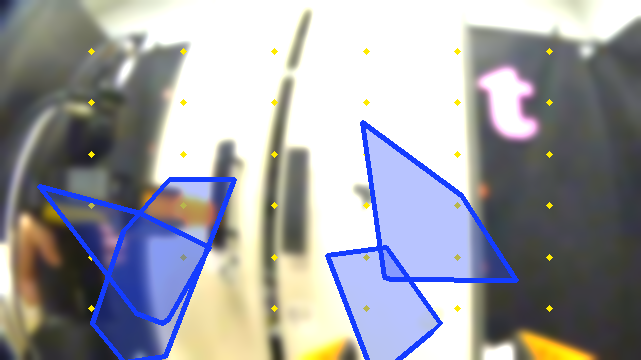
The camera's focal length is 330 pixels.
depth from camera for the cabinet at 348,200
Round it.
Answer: roughly 42 cm
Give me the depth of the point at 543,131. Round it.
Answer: roughly 80 cm
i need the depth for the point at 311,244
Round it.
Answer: roughly 41 cm
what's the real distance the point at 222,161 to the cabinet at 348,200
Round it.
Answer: roughly 18 cm
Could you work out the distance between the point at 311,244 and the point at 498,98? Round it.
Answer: roughly 82 cm
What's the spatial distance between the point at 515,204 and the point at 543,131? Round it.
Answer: roughly 29 cm
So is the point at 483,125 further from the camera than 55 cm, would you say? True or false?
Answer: true
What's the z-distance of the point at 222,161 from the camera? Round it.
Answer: roughly 41 cm
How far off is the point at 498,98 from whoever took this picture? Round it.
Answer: roughly 87 cm
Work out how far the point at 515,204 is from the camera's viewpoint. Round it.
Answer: roughly 77 cm
